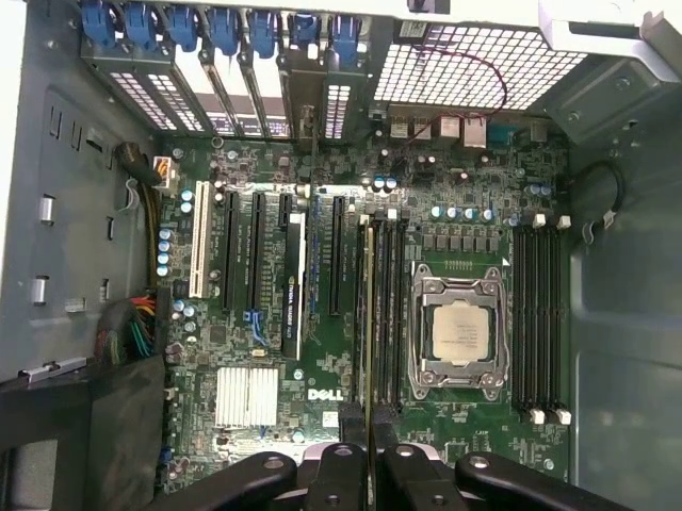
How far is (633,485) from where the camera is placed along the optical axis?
0.863ft

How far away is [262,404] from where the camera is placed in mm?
306

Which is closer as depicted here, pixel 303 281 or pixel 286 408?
pixel 303 281

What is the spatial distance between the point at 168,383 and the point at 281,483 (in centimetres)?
24.0

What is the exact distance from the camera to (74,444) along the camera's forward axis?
19.0 centimetres

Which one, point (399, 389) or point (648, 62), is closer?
point (648, 62)

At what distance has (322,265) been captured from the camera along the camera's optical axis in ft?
1.06

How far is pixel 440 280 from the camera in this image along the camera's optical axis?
32.4 cm

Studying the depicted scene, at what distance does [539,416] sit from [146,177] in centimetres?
32.1

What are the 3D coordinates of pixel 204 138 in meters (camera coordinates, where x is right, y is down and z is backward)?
(-0.106, -0.095, -0.326)

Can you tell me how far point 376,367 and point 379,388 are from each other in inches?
0.61

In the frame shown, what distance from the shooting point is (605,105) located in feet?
0.82

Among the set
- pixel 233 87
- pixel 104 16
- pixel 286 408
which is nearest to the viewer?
pixel 104 16

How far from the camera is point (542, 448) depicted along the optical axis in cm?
32.3

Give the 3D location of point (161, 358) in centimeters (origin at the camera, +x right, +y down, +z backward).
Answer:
(-12.2, 6.7, -28.6)

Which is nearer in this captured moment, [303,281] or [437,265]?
[303,281]

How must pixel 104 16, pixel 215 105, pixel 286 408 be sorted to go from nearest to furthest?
pixel 104 16 < pixel 215 105 < pixel 286 408

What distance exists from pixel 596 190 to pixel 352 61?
208 mm

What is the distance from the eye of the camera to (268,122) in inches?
11.69

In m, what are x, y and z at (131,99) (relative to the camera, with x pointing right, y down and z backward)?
(-0.131, -0.101, -0.261)

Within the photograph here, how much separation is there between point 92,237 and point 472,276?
0.26 metres

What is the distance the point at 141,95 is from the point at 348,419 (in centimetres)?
23.0

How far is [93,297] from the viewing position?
244mm
